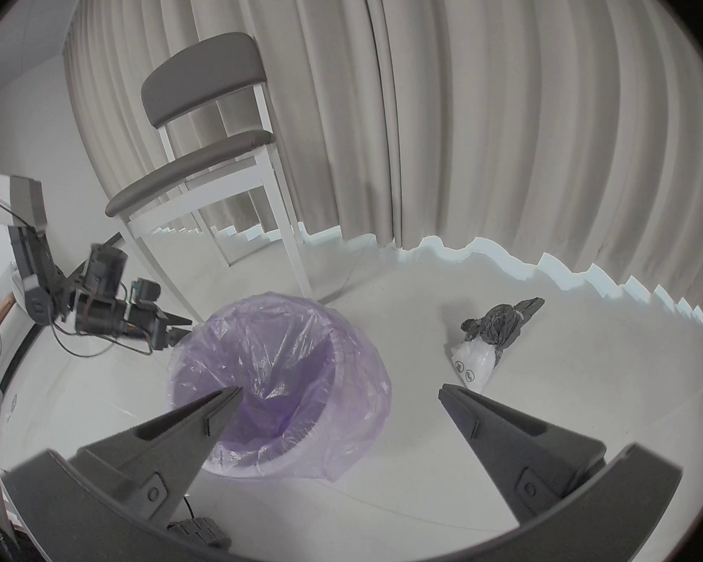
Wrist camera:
<question>Depth estimate for the spot at pixel (x=269, y=98), please. Give it in cm.</question>
<answer>50.7 cm</answer>
<question>Depth estimate for the spot at pixel (x=323, y=110), please. Give it in cm.</question>
<answer>49.3 cm</answer>
<question>Depth estimate for the spot at pixel (x=276, y=377), please. Give it in cm.</question>
<answer>26.1 cm</answer>
<question>Depth estimate for the spot at pixel (x=514, y=261), please. Give it in cm.</question>
<answer>61.7 cm</answer>
<question>Depth estimate for the spot at pixel (x=252, y=377), please. Give it in cm.</question>
<answer>27.7 cm</answer>
